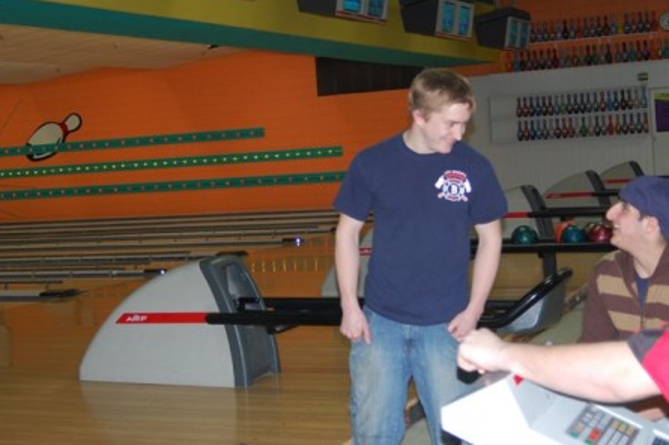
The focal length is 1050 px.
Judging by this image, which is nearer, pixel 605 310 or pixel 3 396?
pixel 605 310

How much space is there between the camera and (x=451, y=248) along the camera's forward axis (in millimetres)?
2986

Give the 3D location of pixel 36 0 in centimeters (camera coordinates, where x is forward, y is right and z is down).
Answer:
(516, -146, -109)

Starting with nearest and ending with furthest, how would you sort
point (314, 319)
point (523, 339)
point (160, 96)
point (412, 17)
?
point (314, 319) → point (523, 339) → point (412, 17) → point (160, 96)

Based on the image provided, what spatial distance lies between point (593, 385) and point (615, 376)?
4 cm

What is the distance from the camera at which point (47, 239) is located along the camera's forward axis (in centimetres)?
1290

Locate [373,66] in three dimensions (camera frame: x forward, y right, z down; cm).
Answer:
(1310, 49, -195)

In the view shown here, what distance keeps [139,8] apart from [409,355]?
3.46 meters

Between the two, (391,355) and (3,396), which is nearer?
(391,355)

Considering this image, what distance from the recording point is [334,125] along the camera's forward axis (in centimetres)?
1361

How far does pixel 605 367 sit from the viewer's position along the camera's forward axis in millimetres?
1400

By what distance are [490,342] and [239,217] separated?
12.2 m

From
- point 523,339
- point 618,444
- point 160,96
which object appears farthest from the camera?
point 160,96

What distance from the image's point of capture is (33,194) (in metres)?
16.5

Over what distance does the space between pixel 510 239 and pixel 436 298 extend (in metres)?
4.03

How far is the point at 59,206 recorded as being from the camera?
1626 centimetres

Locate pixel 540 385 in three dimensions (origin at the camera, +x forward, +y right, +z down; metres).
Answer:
(1.61, 0.32, 0.25)

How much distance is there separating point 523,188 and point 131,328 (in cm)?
440

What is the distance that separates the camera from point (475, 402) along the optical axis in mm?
1626

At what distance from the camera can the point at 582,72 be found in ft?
40.0

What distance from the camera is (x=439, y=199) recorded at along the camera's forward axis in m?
2.96

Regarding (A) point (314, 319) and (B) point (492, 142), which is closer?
(A) point (314, 319)

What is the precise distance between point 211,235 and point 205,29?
5412 millimetres
